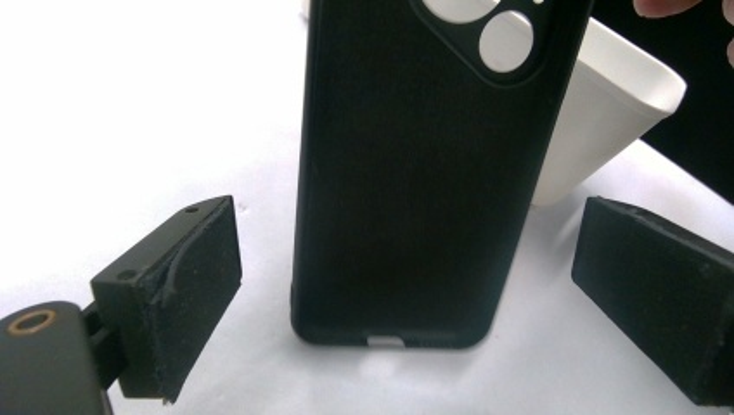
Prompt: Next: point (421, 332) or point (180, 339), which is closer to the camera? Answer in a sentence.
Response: Measured from the camera, the closer of point (421, 332) and point (180, 339) is point (180, 339).

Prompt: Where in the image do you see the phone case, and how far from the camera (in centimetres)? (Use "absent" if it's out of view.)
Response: (416, 173), 11.7cm

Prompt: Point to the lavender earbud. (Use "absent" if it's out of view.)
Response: absent

